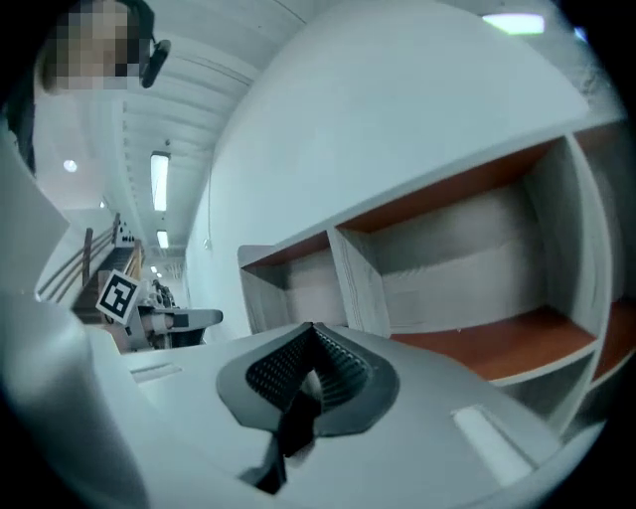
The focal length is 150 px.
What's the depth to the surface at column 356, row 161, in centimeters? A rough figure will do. Around 29 cm.
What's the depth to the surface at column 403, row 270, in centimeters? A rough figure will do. Around 24 cm.
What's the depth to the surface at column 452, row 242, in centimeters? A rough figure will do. Around 19 cm.
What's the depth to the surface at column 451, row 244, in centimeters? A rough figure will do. Around 19 cm.
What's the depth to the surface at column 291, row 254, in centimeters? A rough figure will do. Around 33 cm.
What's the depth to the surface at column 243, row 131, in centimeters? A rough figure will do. Around 72 cm.
